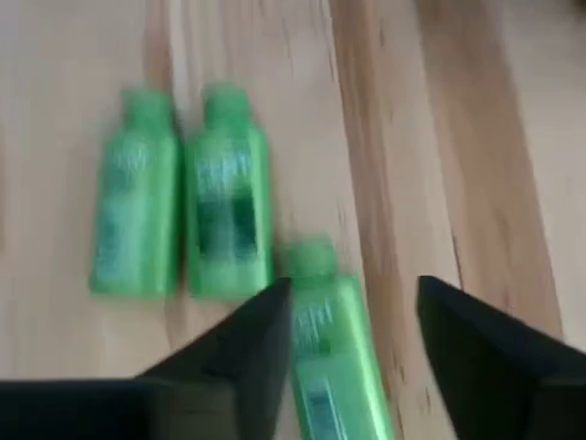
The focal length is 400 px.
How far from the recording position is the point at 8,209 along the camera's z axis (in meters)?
0.220

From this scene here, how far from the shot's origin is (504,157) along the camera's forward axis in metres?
0.191

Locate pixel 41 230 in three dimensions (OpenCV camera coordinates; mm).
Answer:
(-129, 5, 216)

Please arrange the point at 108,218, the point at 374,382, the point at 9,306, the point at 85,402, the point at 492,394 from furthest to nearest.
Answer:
1. the point at 9,306
2. the point at 108,218
3. the point at 374,382
4. the point at 492,394
5. the point at 85,402

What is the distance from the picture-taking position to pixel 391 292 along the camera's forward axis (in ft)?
0.619

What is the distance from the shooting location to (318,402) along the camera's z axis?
0.161 meters

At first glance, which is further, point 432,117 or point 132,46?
point 132,46

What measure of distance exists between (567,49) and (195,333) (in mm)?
235

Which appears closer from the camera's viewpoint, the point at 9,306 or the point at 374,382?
the point at 374,382

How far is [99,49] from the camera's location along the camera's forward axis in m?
0.228

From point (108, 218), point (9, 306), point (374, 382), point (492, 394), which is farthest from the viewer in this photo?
point (9, 306)

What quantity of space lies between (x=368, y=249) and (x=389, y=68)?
0.094 meters

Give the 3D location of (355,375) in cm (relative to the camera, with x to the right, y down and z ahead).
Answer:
(2.6, 6.3, 16.1)

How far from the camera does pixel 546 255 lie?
0.182 meters

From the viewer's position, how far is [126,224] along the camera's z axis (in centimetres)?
18.3

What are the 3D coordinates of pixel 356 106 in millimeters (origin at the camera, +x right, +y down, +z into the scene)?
(33, -58, 205)

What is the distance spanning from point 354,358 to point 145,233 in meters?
0.105

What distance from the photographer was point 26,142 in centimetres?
22.5

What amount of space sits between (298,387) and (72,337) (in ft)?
0.389

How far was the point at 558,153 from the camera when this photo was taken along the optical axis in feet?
0.616

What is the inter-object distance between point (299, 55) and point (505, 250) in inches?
5.64

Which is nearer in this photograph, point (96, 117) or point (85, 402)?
point (85, 402)

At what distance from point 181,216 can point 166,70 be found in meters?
0.083
